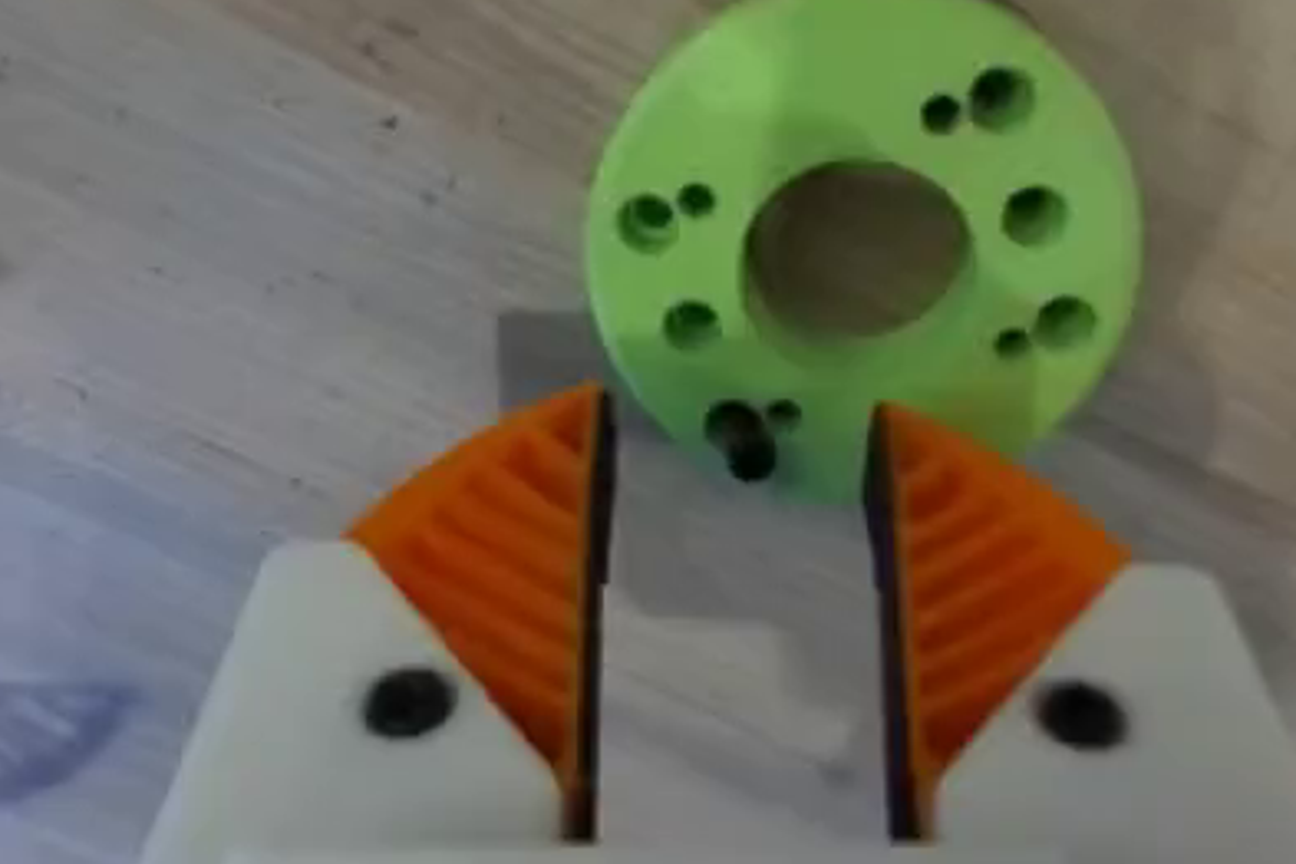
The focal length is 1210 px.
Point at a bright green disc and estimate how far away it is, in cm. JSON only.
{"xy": [845, 64], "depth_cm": 18.4}
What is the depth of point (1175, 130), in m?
0.204
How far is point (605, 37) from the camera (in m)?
0.202
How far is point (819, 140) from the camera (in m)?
0.189
